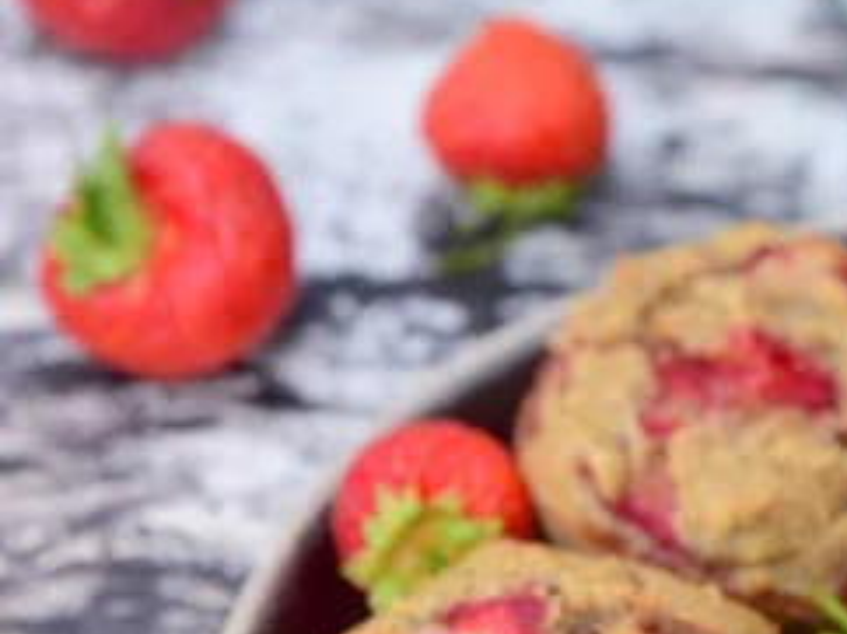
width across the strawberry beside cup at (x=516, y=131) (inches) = 1.2
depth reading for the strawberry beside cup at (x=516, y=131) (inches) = 27.1
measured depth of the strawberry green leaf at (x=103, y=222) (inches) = 25.7
